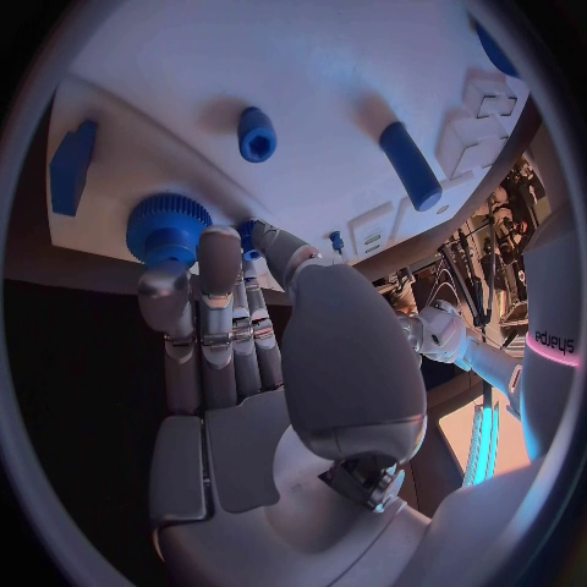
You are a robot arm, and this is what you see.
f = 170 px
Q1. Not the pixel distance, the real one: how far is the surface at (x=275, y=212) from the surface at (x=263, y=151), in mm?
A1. 63 millimeters

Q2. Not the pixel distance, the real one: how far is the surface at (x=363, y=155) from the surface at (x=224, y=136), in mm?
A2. 76 millimeters

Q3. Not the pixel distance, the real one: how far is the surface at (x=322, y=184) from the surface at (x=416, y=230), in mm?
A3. 240 millimeters

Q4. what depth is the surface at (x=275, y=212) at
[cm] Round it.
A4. 11 centimeters

